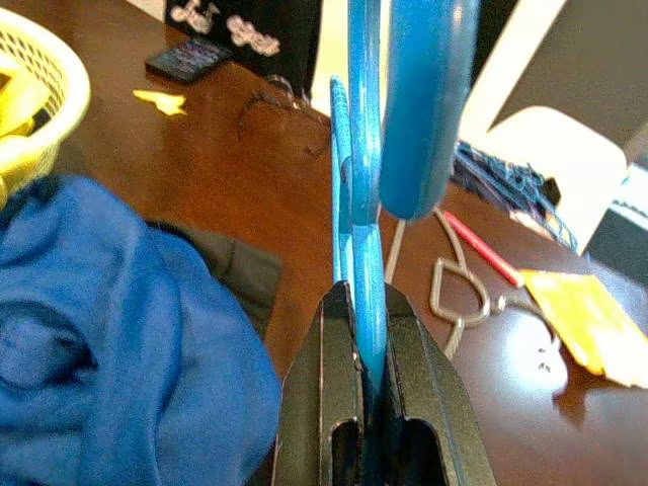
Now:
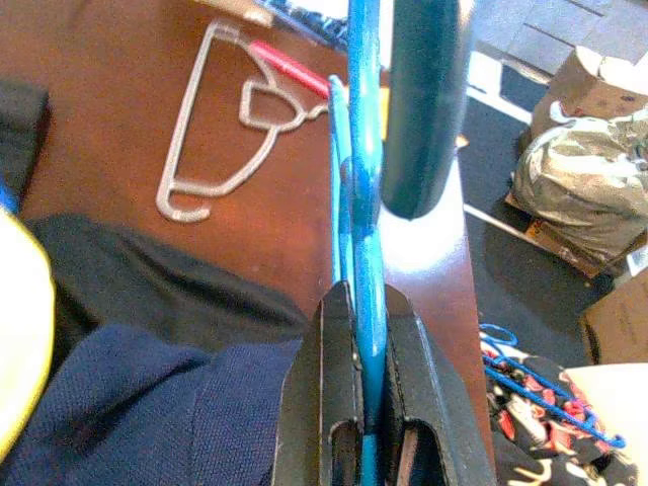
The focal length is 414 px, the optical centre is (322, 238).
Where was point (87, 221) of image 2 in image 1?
hidden
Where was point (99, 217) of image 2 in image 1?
hidden
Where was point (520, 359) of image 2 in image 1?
out of view
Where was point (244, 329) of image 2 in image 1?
out of view
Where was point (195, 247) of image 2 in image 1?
hidden
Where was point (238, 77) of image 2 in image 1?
[431, 252]
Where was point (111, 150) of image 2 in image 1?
hidden
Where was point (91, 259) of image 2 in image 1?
hidden
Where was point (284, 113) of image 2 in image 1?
[470, 300]
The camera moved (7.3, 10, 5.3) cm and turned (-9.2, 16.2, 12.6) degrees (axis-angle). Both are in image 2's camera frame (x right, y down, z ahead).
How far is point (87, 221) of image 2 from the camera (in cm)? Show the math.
Same point in image 1: hidden, so can't triangulate
Depth ≈ 26.5 cm
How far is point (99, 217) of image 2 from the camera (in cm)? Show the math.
Same point in image 1: hidden, so can't triangulate
Depth ≈ 27.4 cm
